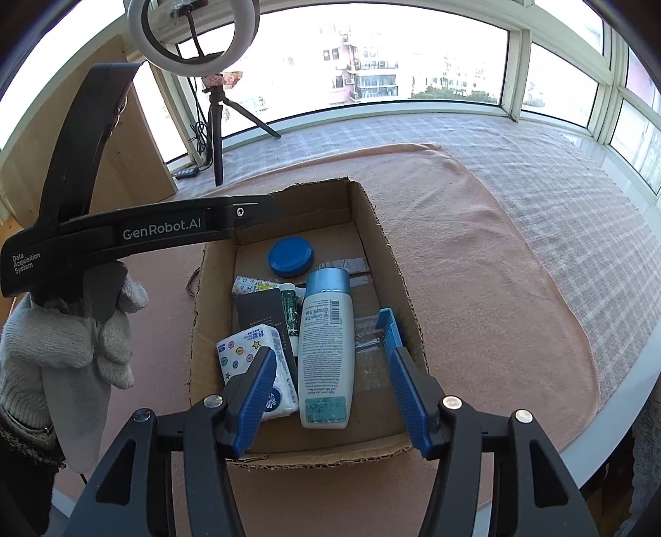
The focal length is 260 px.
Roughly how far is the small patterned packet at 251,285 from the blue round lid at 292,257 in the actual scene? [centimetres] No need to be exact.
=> about 5cm
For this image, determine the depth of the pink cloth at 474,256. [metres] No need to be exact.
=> about 0.27m
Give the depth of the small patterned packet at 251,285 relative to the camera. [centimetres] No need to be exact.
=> about 26cm
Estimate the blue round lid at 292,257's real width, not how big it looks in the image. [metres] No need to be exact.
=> about 0.05m
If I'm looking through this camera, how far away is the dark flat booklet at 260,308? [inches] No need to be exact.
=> about 9in
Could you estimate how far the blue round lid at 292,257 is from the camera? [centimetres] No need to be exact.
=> about 27cm
